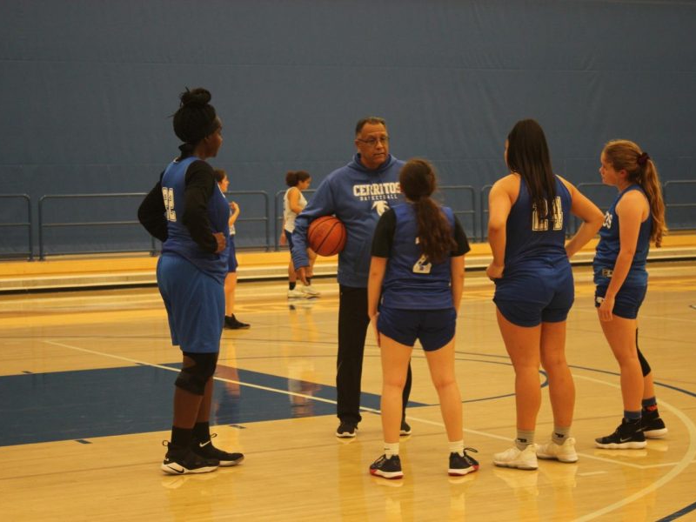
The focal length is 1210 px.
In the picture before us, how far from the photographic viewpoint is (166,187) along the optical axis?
266 inches

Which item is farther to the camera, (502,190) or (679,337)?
(679,337)

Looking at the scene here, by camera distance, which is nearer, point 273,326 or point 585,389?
point 585,389

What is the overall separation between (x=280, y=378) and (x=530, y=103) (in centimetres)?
1803

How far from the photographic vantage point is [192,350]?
668 centimetres

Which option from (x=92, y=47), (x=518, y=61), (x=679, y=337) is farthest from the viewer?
(x=518, y=61)

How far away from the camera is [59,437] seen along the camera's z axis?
7.89 m

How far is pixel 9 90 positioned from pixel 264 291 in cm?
667

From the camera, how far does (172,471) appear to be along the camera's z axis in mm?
6726

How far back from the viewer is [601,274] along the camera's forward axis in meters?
7.36

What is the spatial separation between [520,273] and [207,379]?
1831mm

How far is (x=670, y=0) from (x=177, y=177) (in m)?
23.9

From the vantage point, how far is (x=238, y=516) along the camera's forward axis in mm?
5853

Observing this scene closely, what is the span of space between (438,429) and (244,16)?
17.5m

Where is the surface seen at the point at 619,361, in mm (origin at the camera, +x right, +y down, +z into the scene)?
(1639, 606, 7347)

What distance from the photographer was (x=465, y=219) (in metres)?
25.5

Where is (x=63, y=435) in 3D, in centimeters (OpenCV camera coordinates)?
(-186, 114, 794)

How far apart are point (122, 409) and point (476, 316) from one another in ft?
22.9

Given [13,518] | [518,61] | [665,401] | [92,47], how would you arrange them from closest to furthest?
[13,518] < [665,401] < [92,47] < [518,61]

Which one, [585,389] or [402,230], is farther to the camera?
[585,389]

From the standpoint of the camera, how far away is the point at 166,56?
23345 mm

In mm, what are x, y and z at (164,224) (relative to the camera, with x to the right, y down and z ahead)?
(-1064, -210, 7041)

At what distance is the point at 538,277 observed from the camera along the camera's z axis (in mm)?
6577
